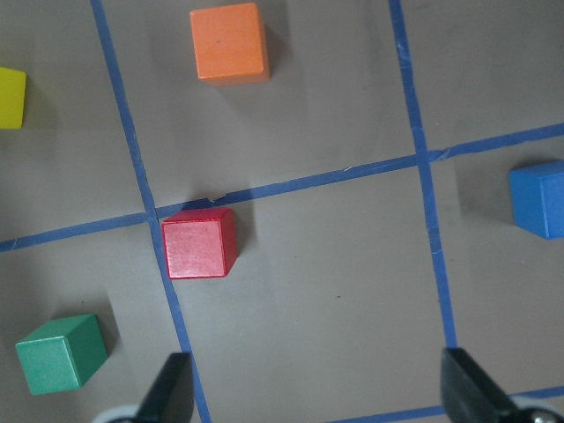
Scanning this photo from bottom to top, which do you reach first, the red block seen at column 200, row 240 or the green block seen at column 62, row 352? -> The green block.
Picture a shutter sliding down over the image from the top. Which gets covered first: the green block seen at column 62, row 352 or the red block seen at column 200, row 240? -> The red block.
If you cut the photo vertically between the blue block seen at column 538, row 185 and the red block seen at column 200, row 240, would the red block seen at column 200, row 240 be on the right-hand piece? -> No.
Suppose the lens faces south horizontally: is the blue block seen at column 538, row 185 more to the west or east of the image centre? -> West.
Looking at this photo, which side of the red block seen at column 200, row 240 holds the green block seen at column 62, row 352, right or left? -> Left.
